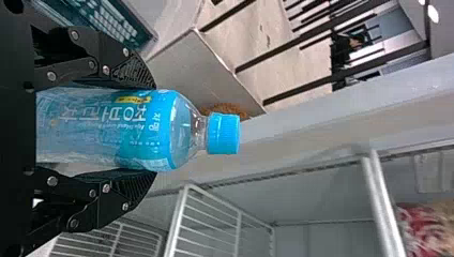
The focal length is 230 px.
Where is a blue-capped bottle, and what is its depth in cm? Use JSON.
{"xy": [140, 129], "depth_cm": 15.8}
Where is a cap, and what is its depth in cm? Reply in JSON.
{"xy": [223, 144], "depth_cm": 17.2}
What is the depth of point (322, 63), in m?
3.760
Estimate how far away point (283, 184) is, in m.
0.379
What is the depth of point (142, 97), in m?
0.164
